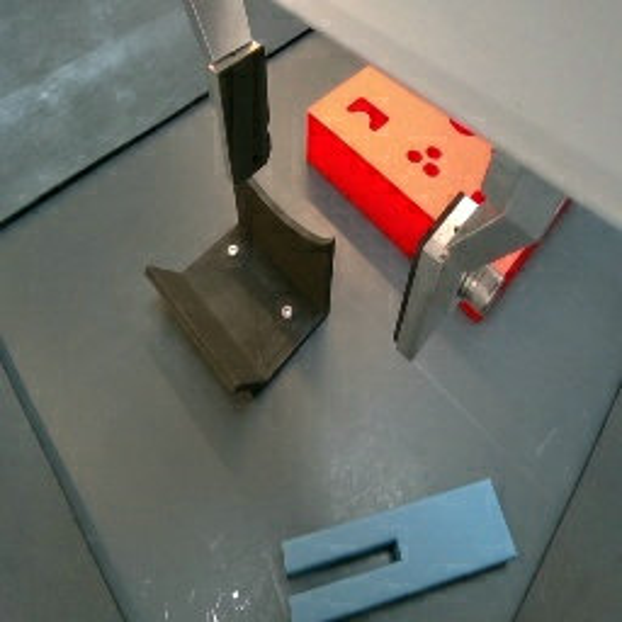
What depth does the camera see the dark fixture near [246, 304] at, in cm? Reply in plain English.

About 33.9 cm.

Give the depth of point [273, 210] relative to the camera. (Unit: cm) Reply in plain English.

That's 32.2 cm.

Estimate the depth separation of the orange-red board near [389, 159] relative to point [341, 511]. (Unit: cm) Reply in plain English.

The orange-red board near [389, 159] is 9.0 cm farther back.

